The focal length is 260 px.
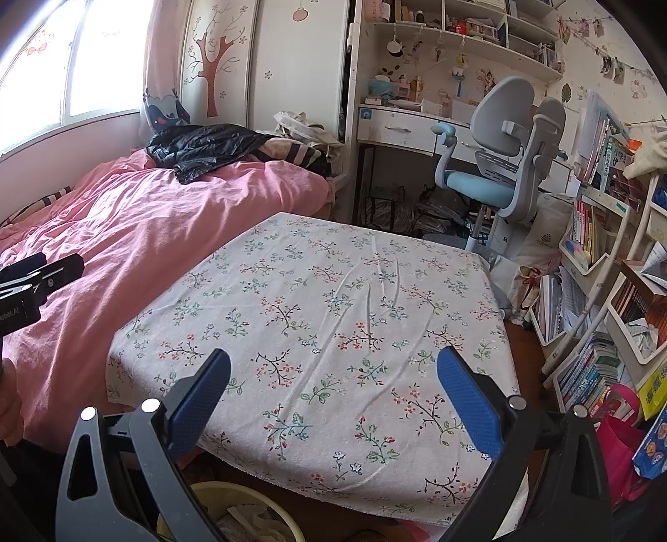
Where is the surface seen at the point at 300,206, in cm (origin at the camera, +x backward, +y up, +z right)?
(-72.8, 21.8, -9.6)

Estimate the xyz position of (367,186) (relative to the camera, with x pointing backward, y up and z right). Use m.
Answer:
(-1.689, 0.648, 0.239)

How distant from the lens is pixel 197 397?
73 millimetres

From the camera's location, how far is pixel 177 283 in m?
0.35

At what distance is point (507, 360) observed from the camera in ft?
0.88

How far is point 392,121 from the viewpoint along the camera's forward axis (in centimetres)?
110.1

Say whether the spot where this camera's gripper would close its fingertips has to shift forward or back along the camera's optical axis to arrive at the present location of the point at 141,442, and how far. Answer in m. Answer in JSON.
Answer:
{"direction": "back", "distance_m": 0.085}

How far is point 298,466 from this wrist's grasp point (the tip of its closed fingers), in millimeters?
129

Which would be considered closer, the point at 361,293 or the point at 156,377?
the point at 156,377

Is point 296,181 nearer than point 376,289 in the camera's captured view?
No

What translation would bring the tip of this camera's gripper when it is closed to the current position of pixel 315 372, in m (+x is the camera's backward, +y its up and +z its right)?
(-0.127, -0.060, -0.020)

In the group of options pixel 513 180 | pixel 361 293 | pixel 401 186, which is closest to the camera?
pixel 361 293

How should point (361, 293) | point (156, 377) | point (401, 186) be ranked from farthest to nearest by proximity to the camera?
point (401, 186) > point (361, 293) > point (156, 377)

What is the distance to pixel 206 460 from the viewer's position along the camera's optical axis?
0.39m

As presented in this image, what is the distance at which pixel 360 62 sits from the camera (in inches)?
36.82

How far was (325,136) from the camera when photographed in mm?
1092

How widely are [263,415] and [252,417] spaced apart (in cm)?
1.0

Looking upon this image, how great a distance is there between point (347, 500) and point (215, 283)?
340mm

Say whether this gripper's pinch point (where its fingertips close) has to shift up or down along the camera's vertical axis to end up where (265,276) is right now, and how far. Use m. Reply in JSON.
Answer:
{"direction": "up", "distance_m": 0.043}

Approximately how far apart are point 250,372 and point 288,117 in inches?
46.11

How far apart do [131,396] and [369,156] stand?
1751 millimetres

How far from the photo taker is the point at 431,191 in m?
1.56

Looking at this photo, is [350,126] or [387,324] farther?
[350,126]

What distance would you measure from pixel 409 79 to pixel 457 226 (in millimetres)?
1077

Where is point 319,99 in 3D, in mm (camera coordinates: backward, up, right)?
(-1103, 949, -71)

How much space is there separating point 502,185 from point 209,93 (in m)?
1.72

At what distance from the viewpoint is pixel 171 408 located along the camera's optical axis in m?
0.06
